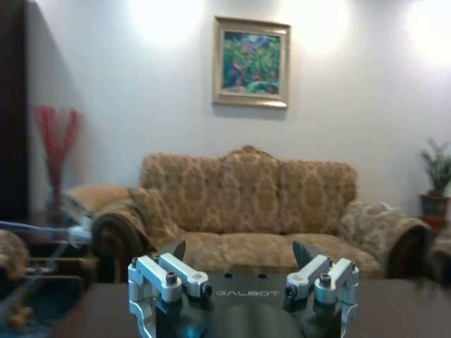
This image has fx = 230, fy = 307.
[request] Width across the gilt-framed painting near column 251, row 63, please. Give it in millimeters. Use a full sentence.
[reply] In reality, the gilt-framed painting near column 251, row 63 is 784 millimeters wide.
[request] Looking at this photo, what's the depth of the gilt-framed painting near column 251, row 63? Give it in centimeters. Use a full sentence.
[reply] Relative to the camera, the gilt-framed painting near column 251, row 63 sits at a depth of 237 centimeters.
